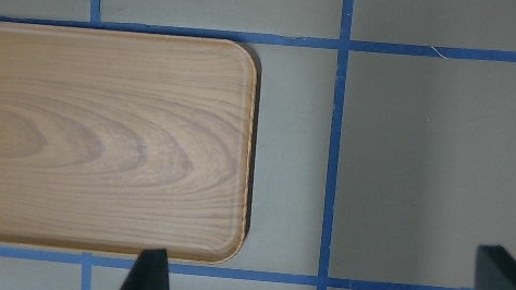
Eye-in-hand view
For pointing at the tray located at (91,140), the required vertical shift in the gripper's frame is down.
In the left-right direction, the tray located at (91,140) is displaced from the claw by 20 cm left.
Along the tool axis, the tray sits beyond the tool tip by 34 cm.
